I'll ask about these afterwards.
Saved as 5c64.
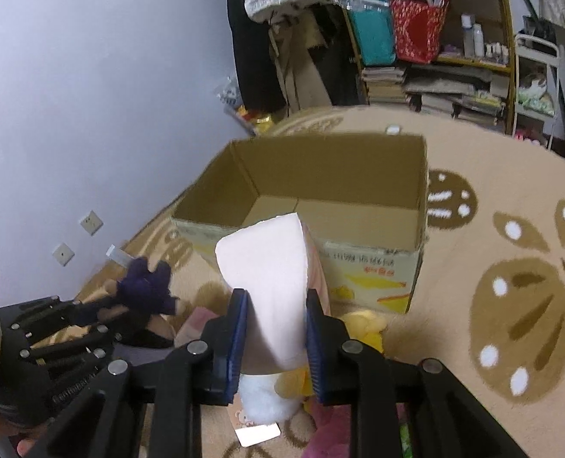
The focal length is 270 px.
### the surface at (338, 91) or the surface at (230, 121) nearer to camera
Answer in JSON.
{"estimate": "surface at (338, 91)"}

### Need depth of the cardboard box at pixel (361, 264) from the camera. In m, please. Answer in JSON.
{"estimate_m": 0.191}

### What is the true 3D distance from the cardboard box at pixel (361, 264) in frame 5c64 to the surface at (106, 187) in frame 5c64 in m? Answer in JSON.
{"estimate_m": 1.182}

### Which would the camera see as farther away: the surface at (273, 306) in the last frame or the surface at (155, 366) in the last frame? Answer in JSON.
{"estimate": "surface at (273, 306) in the last frame"}

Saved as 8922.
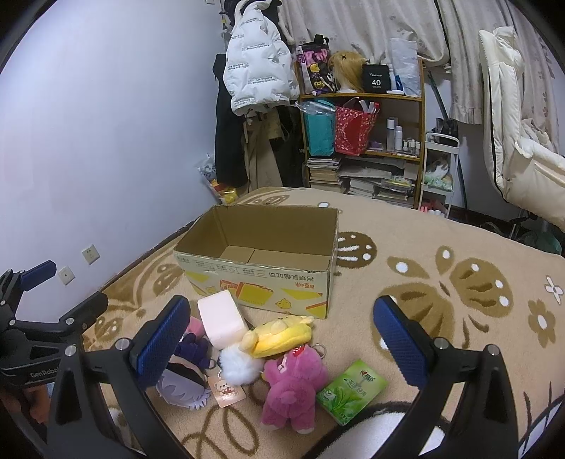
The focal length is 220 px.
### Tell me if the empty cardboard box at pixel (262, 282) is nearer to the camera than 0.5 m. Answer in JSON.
{"estimate": true}

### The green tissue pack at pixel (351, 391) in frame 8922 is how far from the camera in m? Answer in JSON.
{"estimate_m": 0.196}

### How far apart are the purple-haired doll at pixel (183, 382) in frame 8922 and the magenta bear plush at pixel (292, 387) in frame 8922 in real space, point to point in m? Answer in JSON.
{"estimate_m": 0.136}

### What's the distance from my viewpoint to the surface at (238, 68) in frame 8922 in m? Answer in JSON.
{"estimate_m": 0.812}

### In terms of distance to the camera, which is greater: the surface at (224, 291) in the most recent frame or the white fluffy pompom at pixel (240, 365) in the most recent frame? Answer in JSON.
{"estimate": "surface at (224, 291) in the most recent frame"}

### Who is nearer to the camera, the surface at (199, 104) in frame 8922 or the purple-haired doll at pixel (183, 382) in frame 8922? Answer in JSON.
{"estimate": "purple-haired doll at pixel (183, 382) in frame 8922"}

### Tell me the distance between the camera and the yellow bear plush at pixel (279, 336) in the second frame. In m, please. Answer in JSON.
{"estimate_m": 0.229}

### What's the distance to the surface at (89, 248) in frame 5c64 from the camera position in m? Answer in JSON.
{"estimate_m": 1.004}

